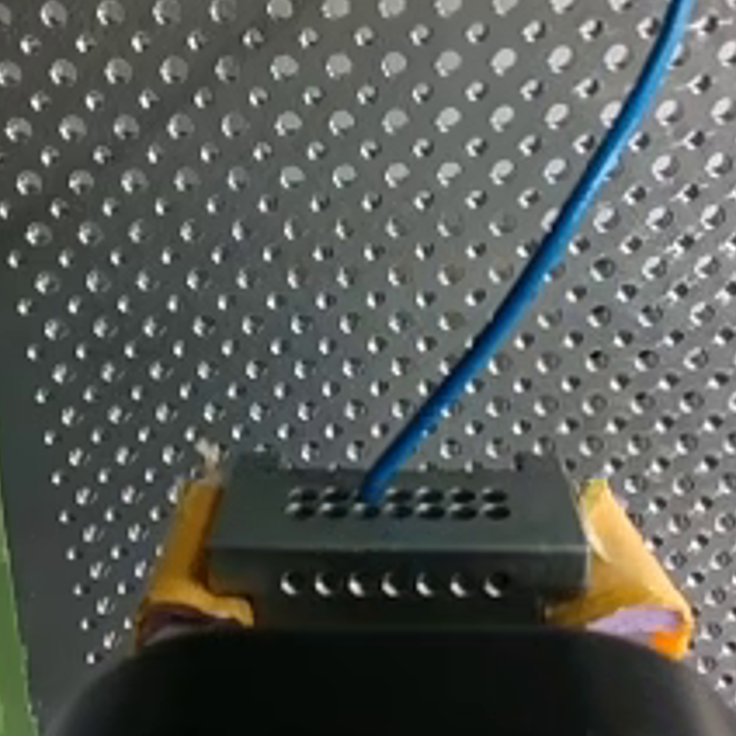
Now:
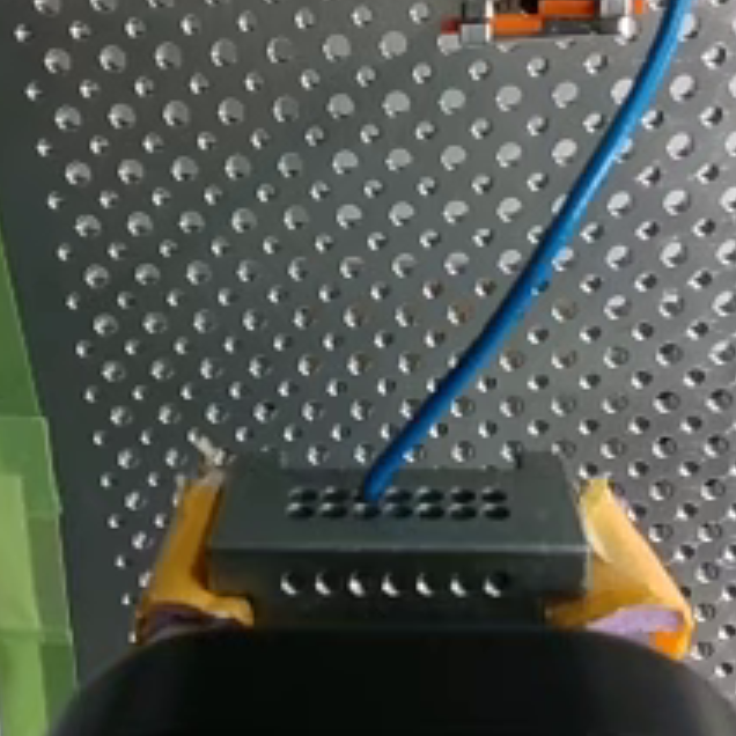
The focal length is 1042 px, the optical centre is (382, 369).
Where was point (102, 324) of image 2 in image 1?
[34, 234]
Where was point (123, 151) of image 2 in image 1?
[55, 51]
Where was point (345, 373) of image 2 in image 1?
[284, 286]
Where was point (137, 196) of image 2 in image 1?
[70, 98]
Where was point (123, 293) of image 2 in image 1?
[56, 201]
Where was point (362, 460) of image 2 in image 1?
[302, 374]
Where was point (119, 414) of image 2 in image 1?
[54, 328]
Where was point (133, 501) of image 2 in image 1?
[69, 417]
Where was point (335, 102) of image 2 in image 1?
[273, 3]
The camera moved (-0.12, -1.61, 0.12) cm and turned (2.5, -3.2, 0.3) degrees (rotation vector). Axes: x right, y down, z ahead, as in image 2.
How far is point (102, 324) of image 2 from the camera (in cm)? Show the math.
Same point in image 1: (34, 234)
Lens distortion: small
With the camera's turn undone = (34, 234) rotated by (-2.5, 3.2, -0.3) degrees = (98, 284)
Parallax in y = 284 - 324 = -40 px
Pixels from centre = 284 - 369 = -85 px
Depth = (focal length · move down - pixels from centre · move ahead) / parallax = (1042 · (-1.61) - (-85) · 0.12) / (-40) = (-1677.62 - (-10.2)) / (-40) = -1667.42 / (-40) = 41.7 cm
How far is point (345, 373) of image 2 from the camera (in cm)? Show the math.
Same point in image 1: (284, 286)
Lens distortion: small
With the camera's turn undone = (284, 286) rotated by (-2.5, 3.2, -0.3) degrees = (342, 332)
Parallax in y = 332 - 373 = -41 px
Pixels from centre = 332 - 369 = -37 px
Depth = (focal length · move down - pixels from centre · move ahead) / parallax = (1042 · (-1.61) - (-37) · 0.12) / (-41) = (-1677.62 - (-4.44)) / (-41) = -1673.18 / (-41) = 40.8 cm
